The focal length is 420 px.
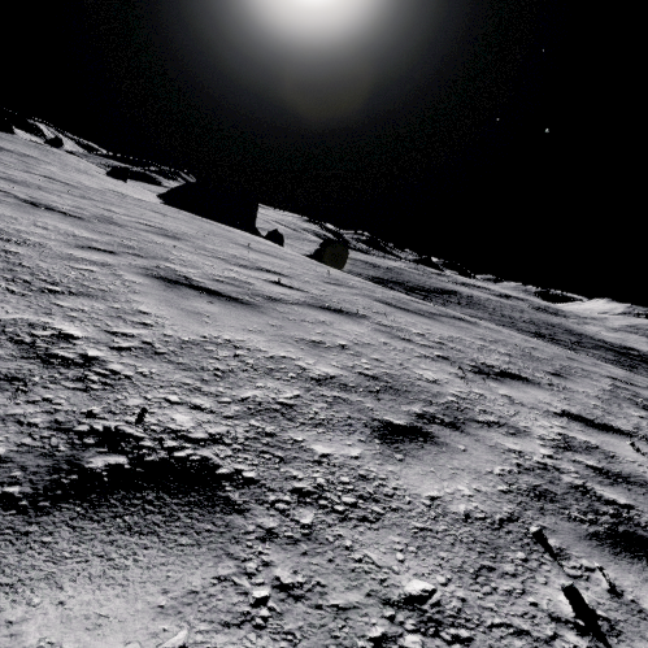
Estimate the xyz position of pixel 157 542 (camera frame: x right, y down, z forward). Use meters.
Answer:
(-0.45, 0.60, 1.14)

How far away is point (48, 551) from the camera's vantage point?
104 centimetres

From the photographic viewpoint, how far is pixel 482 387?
11.9ft

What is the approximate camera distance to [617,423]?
12.4 ft

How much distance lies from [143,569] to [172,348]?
1.62m

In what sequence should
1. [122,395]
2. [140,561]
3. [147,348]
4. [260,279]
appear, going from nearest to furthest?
[140,561] → [122,395] → [147,348] → [260,279]

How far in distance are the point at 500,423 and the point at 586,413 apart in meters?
1.64

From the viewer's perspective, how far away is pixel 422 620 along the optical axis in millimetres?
1106

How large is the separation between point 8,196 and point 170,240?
248cm

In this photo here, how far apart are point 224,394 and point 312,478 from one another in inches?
28.8

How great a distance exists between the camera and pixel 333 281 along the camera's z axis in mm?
8339

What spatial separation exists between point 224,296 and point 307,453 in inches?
108

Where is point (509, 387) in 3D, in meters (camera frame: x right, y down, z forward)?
(1.80, 0.62, 3.94)

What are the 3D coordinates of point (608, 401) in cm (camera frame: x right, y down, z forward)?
(331, 91, 467)

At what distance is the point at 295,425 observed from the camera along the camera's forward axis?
2.00 metres

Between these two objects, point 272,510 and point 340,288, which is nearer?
point 272,510

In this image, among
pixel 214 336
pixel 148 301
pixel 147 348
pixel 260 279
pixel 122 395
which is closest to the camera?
pixel 122 395

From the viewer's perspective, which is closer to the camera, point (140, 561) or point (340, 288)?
point (140, 561)

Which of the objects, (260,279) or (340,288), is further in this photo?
(340,288)

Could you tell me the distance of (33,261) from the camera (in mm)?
3554

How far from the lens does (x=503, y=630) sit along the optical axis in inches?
44.8

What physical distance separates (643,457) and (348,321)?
9.77 feet

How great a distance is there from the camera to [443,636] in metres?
1.07
